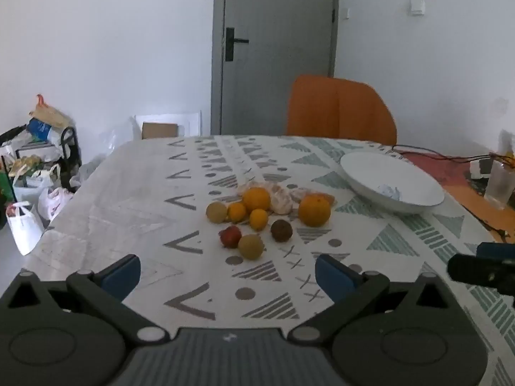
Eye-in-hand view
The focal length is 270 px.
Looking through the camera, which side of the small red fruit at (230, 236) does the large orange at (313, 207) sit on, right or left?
Right.
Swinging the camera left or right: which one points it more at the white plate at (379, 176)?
Right.
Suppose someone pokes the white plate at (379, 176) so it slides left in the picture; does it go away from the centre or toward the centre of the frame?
Toward the centre.
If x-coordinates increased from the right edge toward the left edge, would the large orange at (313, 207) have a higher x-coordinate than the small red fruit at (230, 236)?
No.
